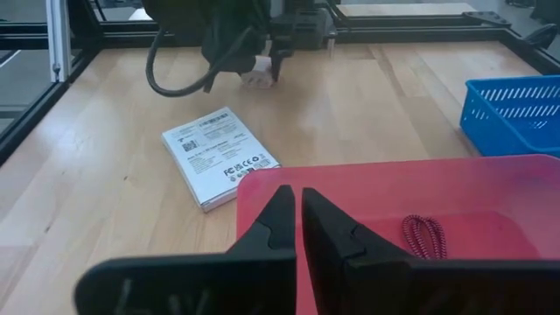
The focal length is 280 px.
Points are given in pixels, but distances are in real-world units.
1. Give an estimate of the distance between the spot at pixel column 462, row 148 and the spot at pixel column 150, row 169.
34.7 centimetres.
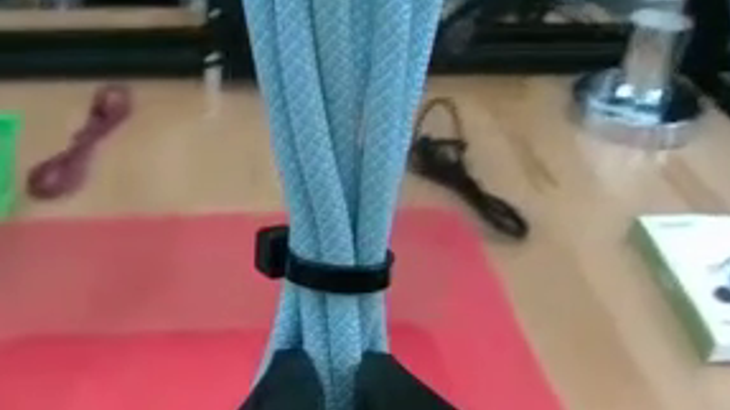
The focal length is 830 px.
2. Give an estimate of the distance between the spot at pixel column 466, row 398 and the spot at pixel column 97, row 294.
18.8 centimetres.
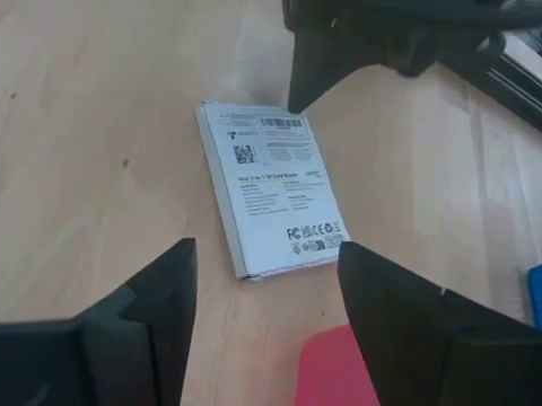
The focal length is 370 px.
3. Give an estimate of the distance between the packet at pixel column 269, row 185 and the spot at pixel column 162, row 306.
17.6 centimetres.
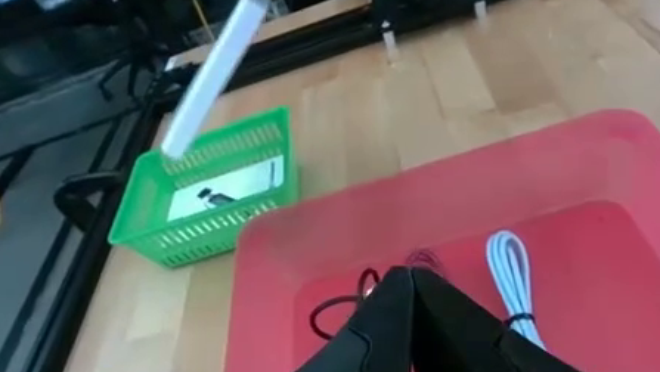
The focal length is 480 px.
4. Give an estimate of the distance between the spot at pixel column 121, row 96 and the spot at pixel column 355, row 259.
294.3 centimetres.
